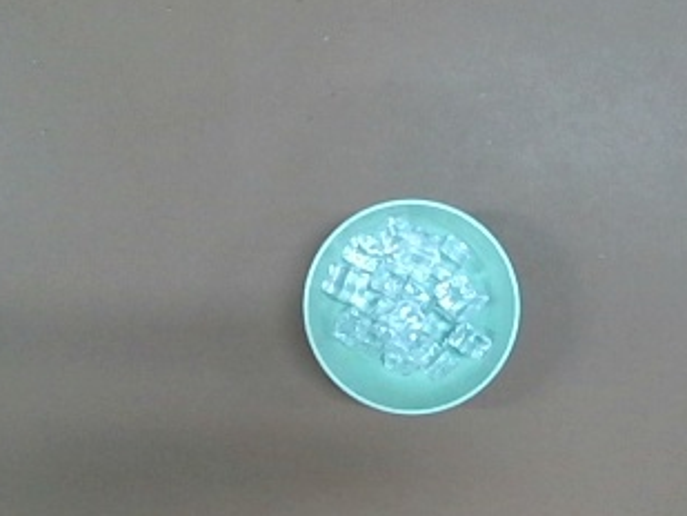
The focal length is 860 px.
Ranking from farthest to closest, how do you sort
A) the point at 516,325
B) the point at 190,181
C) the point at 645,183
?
the point at 190,181
the point at 645,183
the point at 516,325

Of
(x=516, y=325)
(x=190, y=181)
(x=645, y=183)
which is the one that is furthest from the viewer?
(x=190, y=181)

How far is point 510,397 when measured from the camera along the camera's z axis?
0.58 metres

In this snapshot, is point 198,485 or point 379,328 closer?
point 379,328

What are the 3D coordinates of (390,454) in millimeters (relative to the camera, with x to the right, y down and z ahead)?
(33, 138, 596)

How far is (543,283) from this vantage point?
0.57m

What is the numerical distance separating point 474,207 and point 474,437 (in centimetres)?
15.8

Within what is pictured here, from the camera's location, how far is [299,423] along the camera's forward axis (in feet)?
1.98

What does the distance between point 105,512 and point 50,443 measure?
63 mm

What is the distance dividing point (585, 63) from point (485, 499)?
30.4 centimetres

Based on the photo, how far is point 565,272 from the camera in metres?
0.57

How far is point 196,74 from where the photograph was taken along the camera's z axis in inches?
23.40

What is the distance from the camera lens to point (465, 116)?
575 mm

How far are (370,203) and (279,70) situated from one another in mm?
105

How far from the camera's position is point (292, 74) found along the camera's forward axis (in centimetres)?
58.7

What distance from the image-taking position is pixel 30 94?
609 mm

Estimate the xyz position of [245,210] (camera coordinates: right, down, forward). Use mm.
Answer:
(-64, -31, 596)

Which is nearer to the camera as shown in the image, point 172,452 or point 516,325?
point 516,325

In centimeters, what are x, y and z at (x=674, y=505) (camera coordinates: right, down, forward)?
(23.4, 17.5, 57.3)

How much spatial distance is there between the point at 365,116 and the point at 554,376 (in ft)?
0.71

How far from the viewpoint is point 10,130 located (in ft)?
2.01

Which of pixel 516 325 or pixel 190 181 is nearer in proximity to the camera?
pixel 516 325

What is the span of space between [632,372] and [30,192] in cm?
42.8
